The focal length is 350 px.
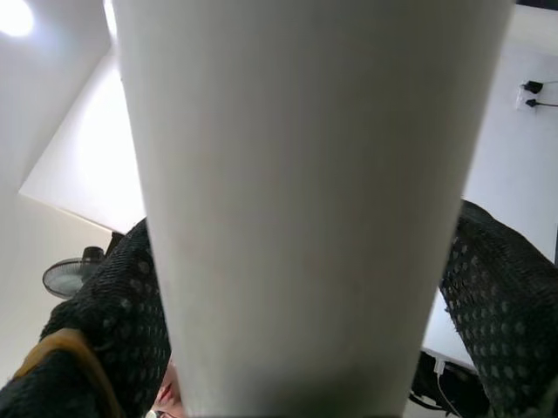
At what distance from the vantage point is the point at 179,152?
0.170 ft

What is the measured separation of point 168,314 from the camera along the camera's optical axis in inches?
2.75

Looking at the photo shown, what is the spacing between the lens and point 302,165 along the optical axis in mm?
49

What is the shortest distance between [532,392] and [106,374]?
0.066 m

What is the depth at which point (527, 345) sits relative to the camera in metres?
0.056

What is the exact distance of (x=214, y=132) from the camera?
49 mm

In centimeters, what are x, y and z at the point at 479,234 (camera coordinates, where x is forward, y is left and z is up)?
(6.0, -3.5, -0.5)

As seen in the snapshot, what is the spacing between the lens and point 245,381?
2.39 inches

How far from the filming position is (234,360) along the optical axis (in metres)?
0.061

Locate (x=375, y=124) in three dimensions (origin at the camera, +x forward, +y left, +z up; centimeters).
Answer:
(4.8, -1.3, 1.1)

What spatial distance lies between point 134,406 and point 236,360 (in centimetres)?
2.0

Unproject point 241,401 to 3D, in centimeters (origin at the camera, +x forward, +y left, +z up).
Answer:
(6.2, 0.7, -3.5)

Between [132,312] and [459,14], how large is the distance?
0.069 meters

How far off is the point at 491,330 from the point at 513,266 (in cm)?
1.3

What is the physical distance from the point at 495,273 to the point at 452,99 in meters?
0.034

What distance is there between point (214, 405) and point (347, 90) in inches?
2.33

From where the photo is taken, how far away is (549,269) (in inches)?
2.44

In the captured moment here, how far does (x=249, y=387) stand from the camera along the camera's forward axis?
6.0 centimetres
